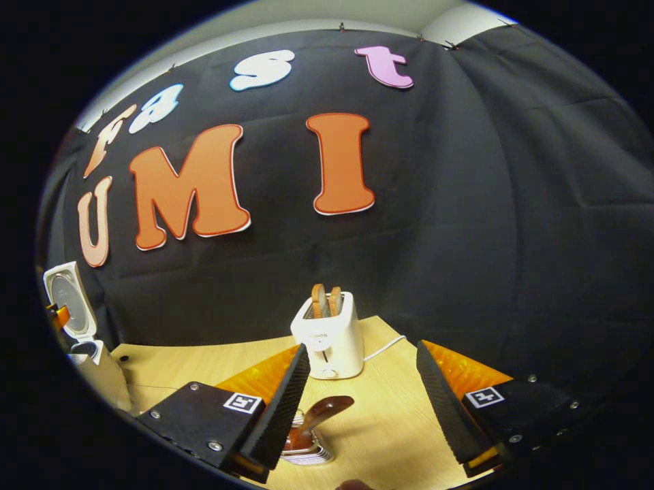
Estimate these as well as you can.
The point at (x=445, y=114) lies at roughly 47.2 cm from the camera.
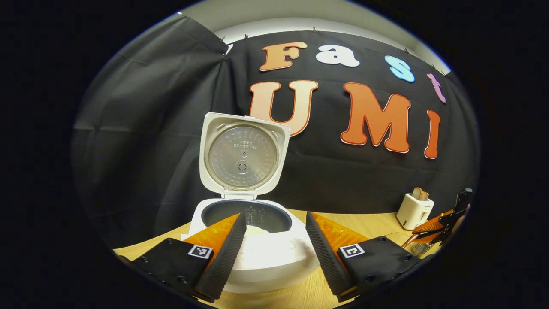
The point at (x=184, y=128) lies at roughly 58.7 cm from the camera.
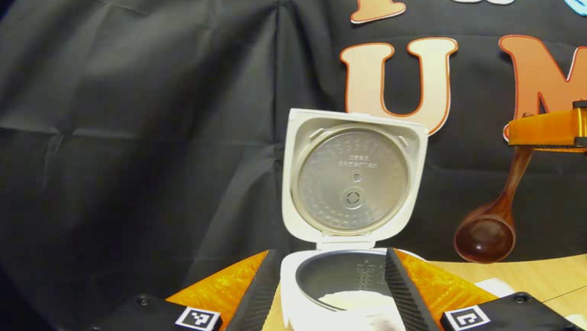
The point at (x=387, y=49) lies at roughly 57.3 cm from the camera.
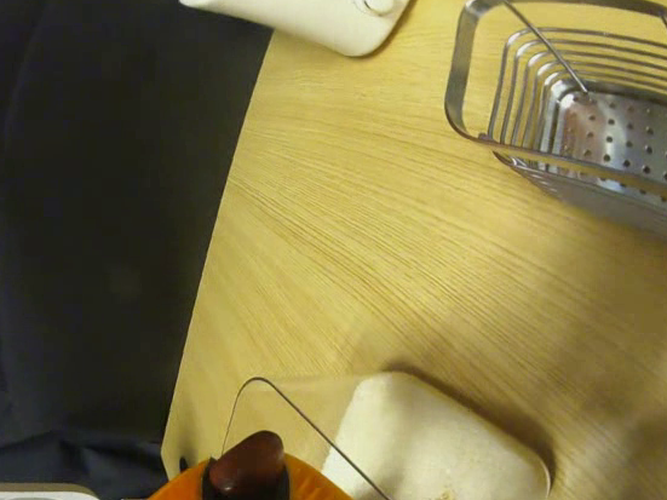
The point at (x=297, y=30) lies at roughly 26.8 cm from the camera.
